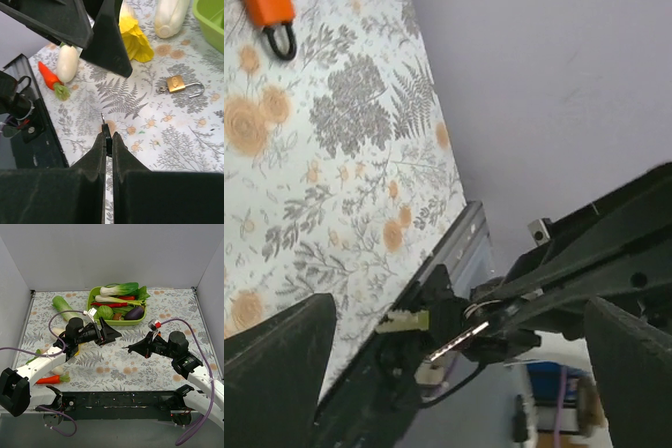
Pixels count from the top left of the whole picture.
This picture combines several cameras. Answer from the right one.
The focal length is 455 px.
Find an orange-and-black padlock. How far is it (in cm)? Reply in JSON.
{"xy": [267, 0], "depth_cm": 35.0}
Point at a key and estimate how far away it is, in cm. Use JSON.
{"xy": [456, 343], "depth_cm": 21.8}
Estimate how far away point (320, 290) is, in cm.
41.5
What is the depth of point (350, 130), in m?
0.472
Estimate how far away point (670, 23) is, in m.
0.570
